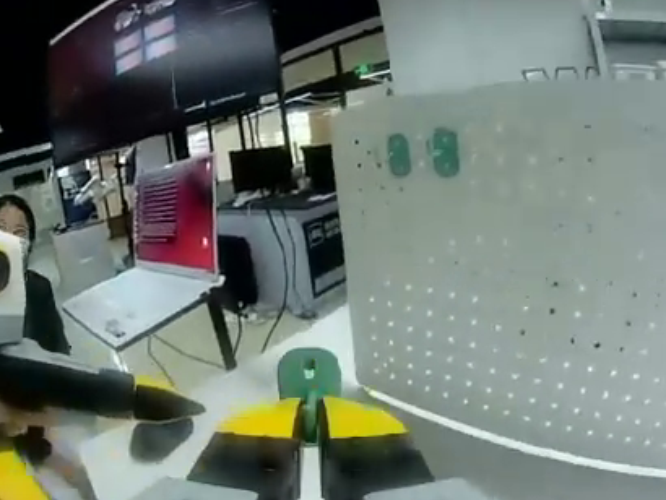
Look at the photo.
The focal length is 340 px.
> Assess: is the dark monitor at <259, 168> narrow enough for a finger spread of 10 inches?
no
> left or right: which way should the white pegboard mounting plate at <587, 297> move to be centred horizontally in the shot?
left
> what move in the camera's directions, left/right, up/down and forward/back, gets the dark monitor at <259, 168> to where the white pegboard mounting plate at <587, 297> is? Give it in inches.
right 25.1 inches; down 25.6 inches; back 105.0 inches
